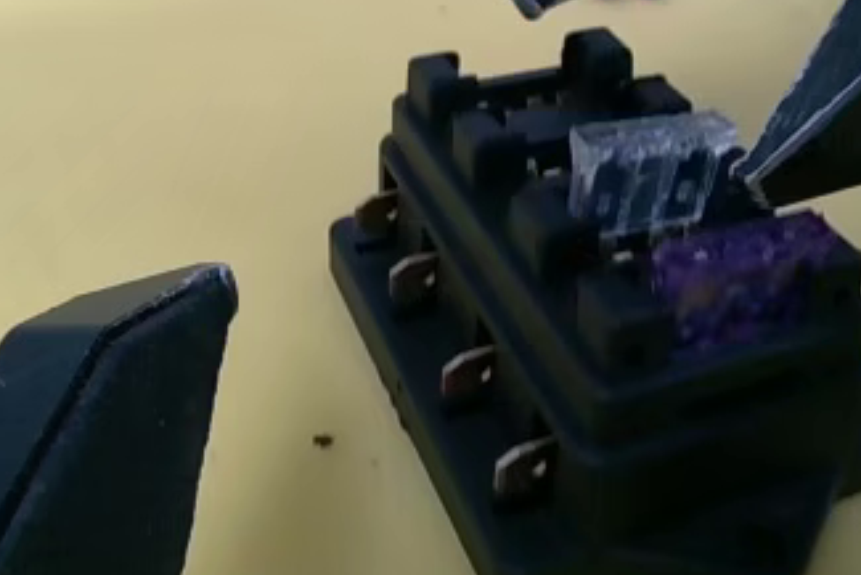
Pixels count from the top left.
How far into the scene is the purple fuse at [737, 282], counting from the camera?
4.2 in
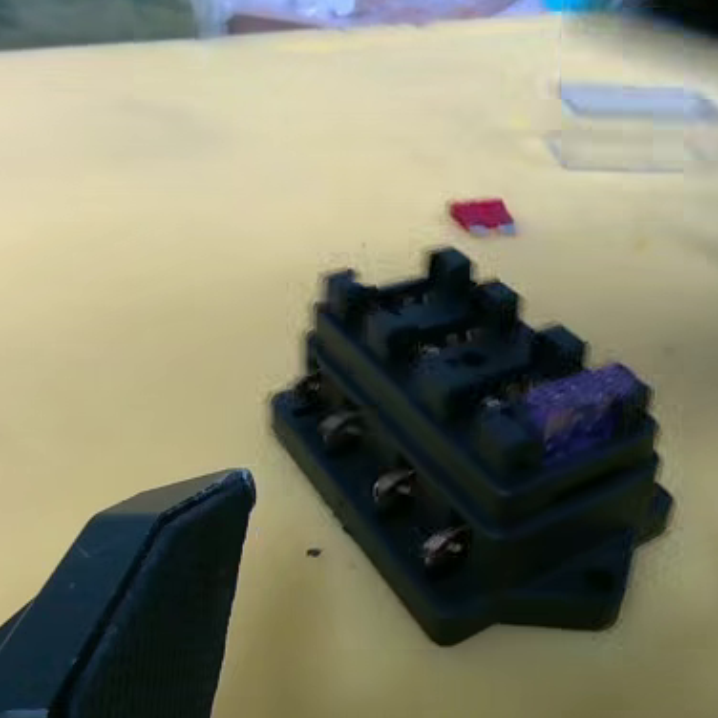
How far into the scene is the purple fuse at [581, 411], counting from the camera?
4.6 in
